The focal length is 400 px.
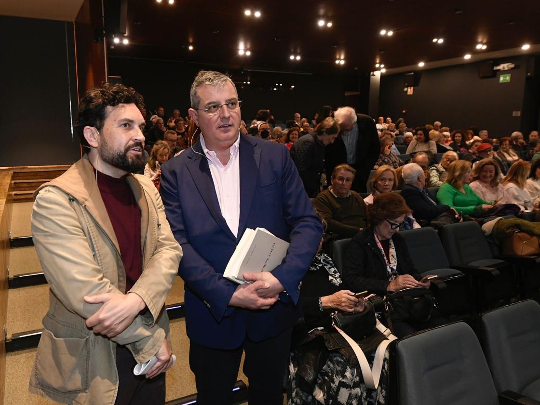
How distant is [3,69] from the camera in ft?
24.3

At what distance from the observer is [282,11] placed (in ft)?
23.3

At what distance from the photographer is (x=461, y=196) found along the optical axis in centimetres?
447

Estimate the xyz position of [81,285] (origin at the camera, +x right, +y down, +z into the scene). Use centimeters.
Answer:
(-52, 23, 111)

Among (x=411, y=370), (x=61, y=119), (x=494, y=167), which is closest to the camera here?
(x=411, y=370)

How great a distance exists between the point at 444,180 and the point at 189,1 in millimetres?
4728

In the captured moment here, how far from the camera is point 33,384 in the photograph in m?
1.25

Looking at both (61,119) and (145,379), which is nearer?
(145,379)

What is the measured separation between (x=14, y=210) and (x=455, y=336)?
6.33 m

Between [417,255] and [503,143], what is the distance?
6719 mm

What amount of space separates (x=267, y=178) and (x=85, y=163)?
0.62 metres

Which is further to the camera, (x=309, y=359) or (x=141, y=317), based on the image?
(x=309, y=359)

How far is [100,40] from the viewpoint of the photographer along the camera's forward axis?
5.04 metres

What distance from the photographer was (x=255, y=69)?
51.5 feet

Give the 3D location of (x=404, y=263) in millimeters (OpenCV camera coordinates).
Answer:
(916, 416, 2767)

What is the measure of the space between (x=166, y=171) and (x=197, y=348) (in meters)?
0.67

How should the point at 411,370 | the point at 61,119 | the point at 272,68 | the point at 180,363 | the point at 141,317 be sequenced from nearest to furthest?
the point at 141,317 < the point at 411,370 < the point at 180,363 < the point at 61,119 < the point at 272,68

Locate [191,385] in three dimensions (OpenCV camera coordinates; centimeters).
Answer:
(-46, 106, 233)

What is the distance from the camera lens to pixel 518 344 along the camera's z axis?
177 centimetres

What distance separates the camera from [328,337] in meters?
1.80

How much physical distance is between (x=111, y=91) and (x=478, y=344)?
65.5 inches

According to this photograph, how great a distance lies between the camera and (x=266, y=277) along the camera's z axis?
4.49 feet

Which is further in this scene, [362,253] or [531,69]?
[531,69]
